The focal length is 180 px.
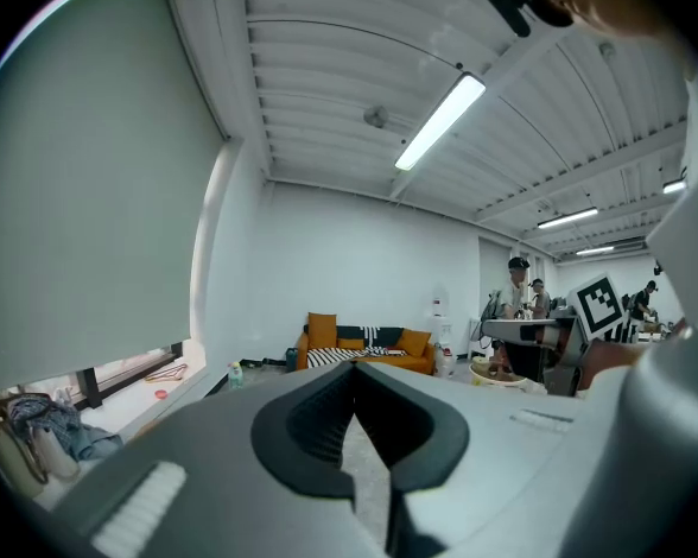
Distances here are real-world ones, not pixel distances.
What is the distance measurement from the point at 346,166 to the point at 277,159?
101.7cm

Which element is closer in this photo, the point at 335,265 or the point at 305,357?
the point at 305,357

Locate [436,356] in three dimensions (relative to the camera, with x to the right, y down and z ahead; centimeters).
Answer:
(116.2, 105.0, 215.4)

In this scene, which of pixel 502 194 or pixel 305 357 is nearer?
pixel 305 357

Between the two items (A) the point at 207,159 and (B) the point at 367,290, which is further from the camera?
(B) the point at 367,290

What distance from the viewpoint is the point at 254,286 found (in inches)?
92.23

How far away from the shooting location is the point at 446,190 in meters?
2.573

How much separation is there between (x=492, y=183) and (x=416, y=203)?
4.173ft

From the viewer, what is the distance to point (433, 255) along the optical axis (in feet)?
9.815

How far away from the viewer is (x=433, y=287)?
2941mm

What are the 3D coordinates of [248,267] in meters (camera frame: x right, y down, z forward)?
(-1.376, -0.149, 2.277)

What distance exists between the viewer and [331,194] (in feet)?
8.812

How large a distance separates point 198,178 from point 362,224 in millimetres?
2201

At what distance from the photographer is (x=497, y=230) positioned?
321.5cm

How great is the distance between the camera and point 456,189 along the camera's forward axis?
8.155 ft

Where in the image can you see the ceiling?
(330, 76)

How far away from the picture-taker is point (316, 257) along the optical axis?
101.01 inches

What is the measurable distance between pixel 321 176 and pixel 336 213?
621 mm
